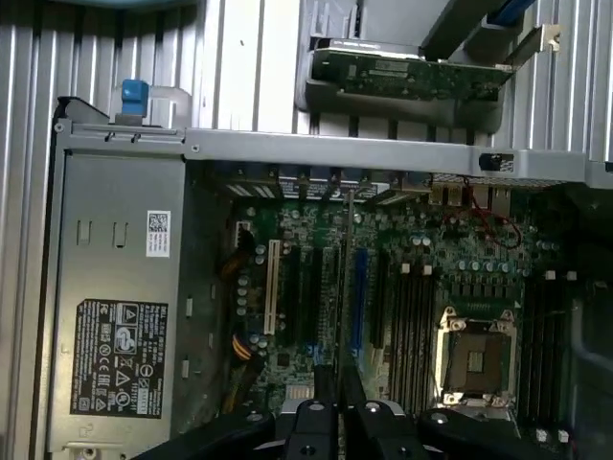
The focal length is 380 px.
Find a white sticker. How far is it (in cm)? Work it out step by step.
Pixel: (158, 219)
Opposite edges: (158, 257), (159, 211)
Size in pixels = √((159 − 158)² + (257 − 211)²) = 46 px
Real size ≈ 2.5 cm
Depth = focal length × real size ÷ size in pixels = 380 × 2.5 ÷ 46 = 20.7 cm
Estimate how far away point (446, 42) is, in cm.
34.3
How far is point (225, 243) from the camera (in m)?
0.34
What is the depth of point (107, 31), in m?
0.37
